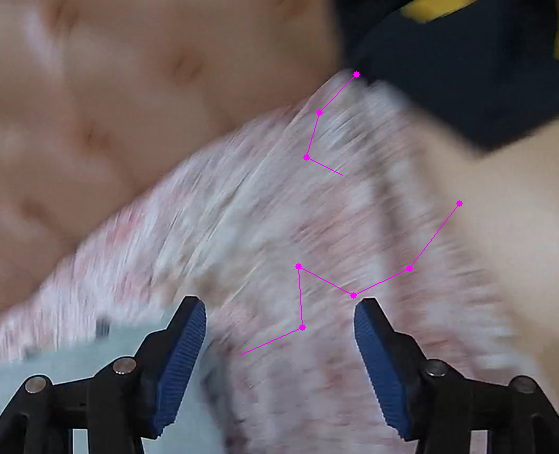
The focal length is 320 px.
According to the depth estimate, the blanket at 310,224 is 0.223 m from the camera.
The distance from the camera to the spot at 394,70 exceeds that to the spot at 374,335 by 0.145 m.
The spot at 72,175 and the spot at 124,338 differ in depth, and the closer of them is the spot at 124,338.
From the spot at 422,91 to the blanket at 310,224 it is 0.139 m.
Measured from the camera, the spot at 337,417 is 0.146 m away.
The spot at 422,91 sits 0.221 m from the camera.
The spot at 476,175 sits 0.185 m from the camera.
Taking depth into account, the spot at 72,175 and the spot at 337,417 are 0.380 m apart.
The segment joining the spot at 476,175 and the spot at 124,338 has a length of 0.288 m.
